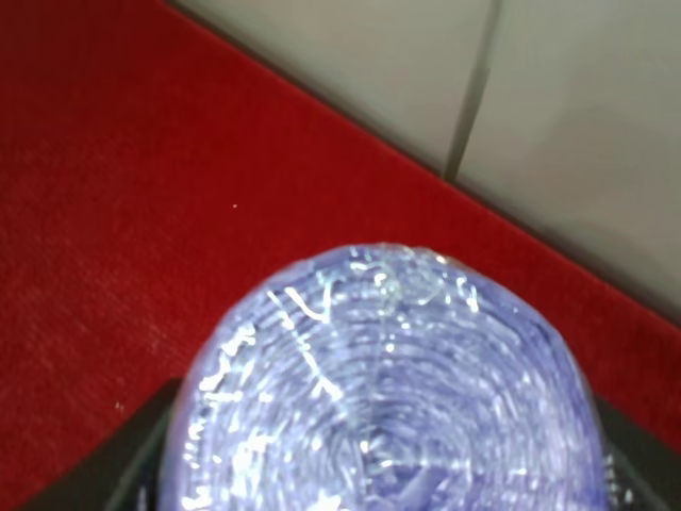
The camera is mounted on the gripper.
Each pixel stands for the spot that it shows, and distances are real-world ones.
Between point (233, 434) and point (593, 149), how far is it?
The distance is about 16.1 cm.
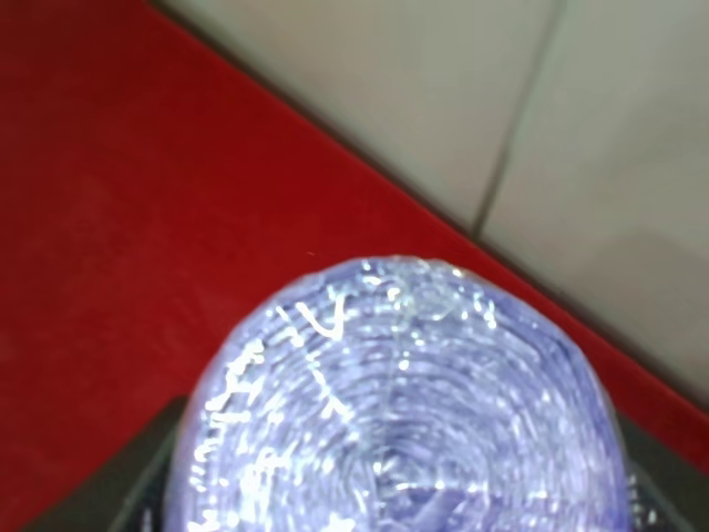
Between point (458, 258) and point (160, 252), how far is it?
The distance is about 14.1 cm.
